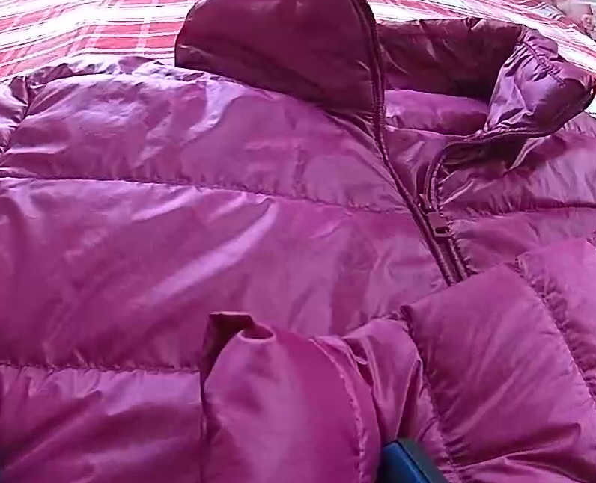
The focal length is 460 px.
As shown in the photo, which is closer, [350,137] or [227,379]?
[227,379]

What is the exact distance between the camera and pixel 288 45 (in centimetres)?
19.9

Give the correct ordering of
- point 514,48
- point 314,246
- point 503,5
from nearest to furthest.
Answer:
point 314,246 < point 514,48 < point 503,5

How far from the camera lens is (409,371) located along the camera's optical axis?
10.9cm

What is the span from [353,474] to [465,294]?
6.5cm

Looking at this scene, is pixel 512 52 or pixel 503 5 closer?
pixel 512 52

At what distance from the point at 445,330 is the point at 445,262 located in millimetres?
45

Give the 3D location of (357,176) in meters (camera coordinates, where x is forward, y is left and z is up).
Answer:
(0.178, -0.024, 0.026)

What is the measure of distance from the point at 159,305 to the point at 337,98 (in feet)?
0.434

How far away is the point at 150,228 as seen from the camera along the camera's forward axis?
12.3cm

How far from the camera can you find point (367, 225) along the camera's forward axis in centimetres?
15.9

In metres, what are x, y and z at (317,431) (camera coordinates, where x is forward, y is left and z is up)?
(0.089, -0.005, -0.039)

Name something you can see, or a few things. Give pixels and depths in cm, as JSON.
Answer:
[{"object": "red plaid bed", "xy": [1, 19], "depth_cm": 43.4}]

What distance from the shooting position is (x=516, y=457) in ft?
0.326

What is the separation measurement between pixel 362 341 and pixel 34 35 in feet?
1.381

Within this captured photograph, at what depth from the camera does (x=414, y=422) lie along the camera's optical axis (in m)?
0.104

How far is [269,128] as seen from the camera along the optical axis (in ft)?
0.578

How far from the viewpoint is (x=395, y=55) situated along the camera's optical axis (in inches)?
10.64
